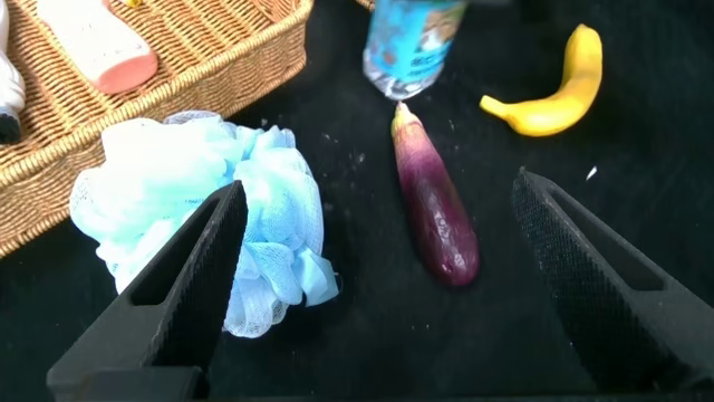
Does a band rising from the image's bottom edge touch the eggplant at column 440, row 222 before it touches the banana at column 539, row 117?
Answer:
yes
Imagine wiping the image blank with a sideways stroke beginning at the left border. Does the banana at column 539, row 117 vanish ahead of the centre point?
Answer:
no
